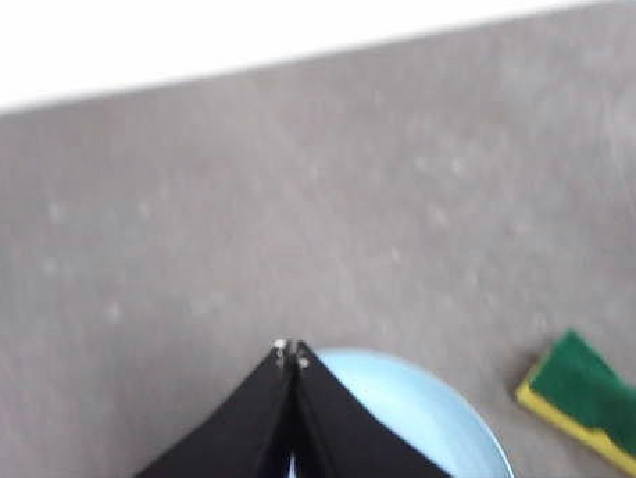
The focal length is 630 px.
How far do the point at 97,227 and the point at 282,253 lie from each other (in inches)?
7.04

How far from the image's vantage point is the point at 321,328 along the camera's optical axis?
52.2 centimetres

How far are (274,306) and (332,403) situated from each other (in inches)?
17.29

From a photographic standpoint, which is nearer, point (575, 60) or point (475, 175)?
point (475, 175)

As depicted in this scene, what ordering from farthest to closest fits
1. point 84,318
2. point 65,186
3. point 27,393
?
point 65,186 → point 84,318 → point 27,393

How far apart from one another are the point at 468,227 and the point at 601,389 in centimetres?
22.1

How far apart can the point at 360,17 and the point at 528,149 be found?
0.29 meters

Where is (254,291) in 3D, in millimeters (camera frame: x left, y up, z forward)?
(55, -46, 548)

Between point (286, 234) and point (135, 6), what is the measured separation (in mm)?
327

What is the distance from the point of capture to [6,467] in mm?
415

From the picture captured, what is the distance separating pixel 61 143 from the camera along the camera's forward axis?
0.68 m

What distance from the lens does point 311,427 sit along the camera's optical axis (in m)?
0.10

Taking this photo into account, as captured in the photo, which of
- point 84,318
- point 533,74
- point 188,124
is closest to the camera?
point 84,318

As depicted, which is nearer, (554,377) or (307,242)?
(554,377)

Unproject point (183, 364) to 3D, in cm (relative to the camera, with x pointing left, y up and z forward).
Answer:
(10.4, -9.8, 48.6)

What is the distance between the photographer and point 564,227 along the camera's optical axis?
0.64 metres

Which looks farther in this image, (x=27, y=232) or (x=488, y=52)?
(x=488, y=52)

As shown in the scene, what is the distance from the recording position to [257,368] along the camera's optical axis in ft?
0.38

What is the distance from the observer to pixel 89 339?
496mm

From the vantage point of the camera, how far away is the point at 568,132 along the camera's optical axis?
764 mm

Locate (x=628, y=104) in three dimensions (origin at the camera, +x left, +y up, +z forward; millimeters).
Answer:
(-392, 170, 818)

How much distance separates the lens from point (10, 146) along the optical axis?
0.67m

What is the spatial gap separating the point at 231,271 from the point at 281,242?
60 mm
